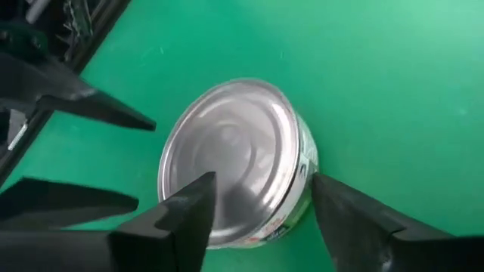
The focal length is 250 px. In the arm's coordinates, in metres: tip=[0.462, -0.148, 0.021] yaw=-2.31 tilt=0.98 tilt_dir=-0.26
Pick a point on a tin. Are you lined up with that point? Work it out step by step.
Tin: at (226, 154)
Spot straight below the gripper: (266, 181)
Error right in the picture: about -0.016 m
Error up in the picture: about 0.013 m
Picture right, in the arm's axes = (cos(yaw), sin(yaw)) = (cos(-2.31), sin(-2.31)) = (-0.674, -0.739)
Picture up, in the arm's axes = (-sin(yaw), cos(yaw)) = (0.739, -0.674)
Move = error right * picture right + error up * picture up = -0.016 * (-0.674, -0.739) + 0.013 * (0.739, -0.674) = (0.020, 0.003) m
New position = tip + move = (0.462, -0.148) + (0.020, 0.003) = (0.482, -0.145) m
Length of the move = sqrt(0.020^2 + 0.003^2) = 0.02022 m
Lined up (within 0.02 m)? 0.02022 >= 0.02, so no
